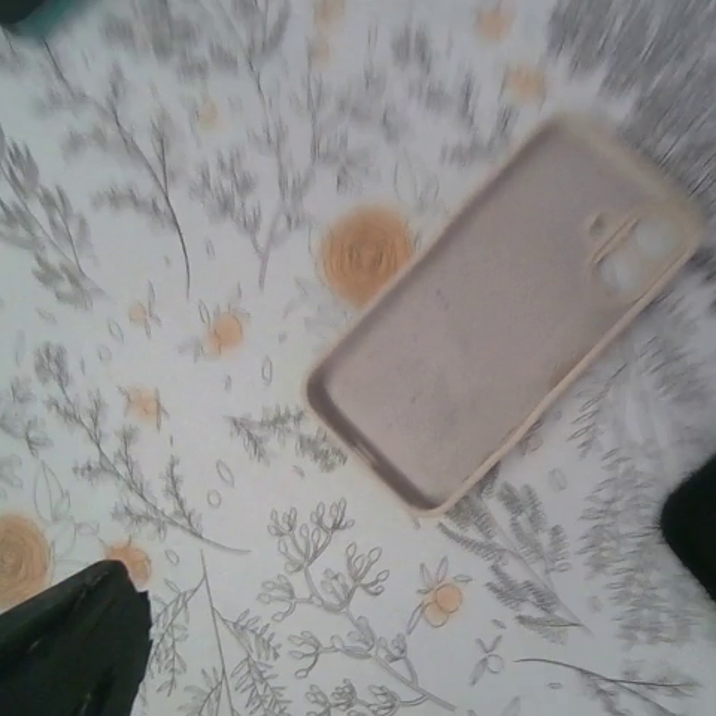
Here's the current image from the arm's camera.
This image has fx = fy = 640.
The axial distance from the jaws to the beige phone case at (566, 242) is 6.7 inches.
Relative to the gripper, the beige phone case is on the right.
